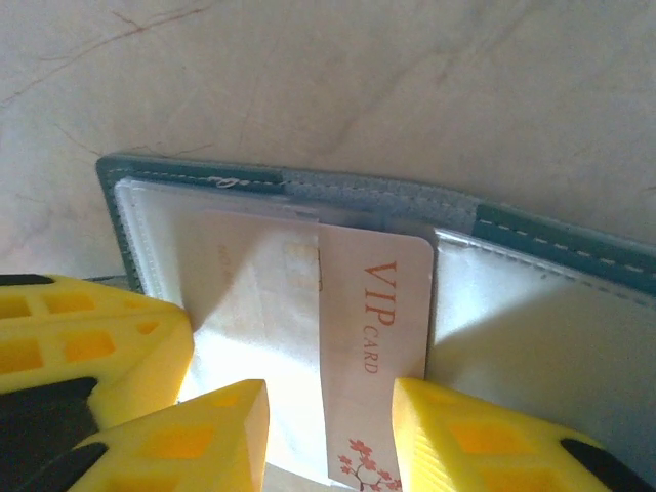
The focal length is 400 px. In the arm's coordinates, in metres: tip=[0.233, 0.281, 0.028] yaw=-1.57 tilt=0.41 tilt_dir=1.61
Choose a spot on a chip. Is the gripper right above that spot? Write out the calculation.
Chip: at (301, 265)
Where the gripper would land: (341, 377)
Gap right in the image: about -0.009 m
Gap up in the image: about 0.029 m
Image right, in the arm's axes = (cos(yaw), sin(yaw)) = (cos(-1.57), sin(-1.57)) = (0.001, -1.000)
Image up, in the arm's axes = (-sin(yaw), cos(yaw)) = (1.000, 0.001)
Move = gap right * image right + gap up * image up = -0.009 * (0.001, -1.000) + 0.029 * (1.000, 0.001) = (0.029, 0.009) m
Goal = tip + move = (0.233, 0.281) + (0.029, 0.009) = (0.262, 0.290) m
Distance to move = sqrt(0.029^2 + 0.009^2) = 0.030 m
Lined up (within 0.02 m)? 0.030 >= 0.02, so no
